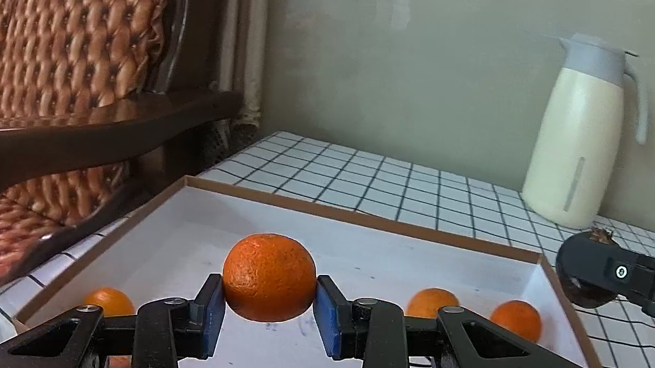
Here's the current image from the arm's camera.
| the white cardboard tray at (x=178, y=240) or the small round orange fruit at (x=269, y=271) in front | The small round orange fruit |
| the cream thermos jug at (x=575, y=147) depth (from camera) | 16 inches |
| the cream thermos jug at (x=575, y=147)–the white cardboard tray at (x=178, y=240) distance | 20 inches |
